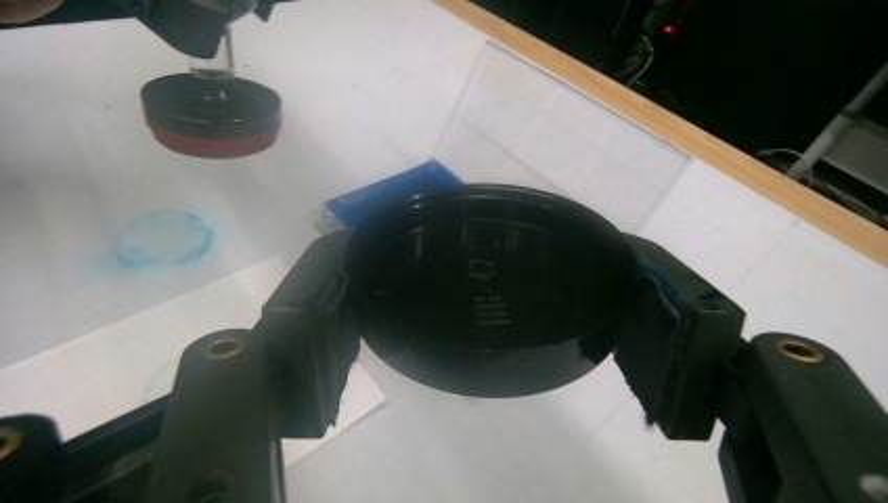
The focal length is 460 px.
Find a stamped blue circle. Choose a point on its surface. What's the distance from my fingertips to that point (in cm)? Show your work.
Where the fingertips would meet: at (479, 278), depth ≈ 11.2 cm
Stamped blue circle: at (164, 239), depth ≈ 25.1 cm
Ahead = object depth - fingertip depth = 25.1 - 11.2 = 13.9 cm
Right of the fingertips ≈ -16.3 cm
Down from the fingertips ≈ -1.3 cm
Total distance = sqrt(ahead^2 + right^2 + down^2) = sqrt(13.9^2 + (-16.3)^2 + (-1.3)^2) = 21.5 cm
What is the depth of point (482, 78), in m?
0.283
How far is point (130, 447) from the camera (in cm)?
6.0
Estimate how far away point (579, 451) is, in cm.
20.0
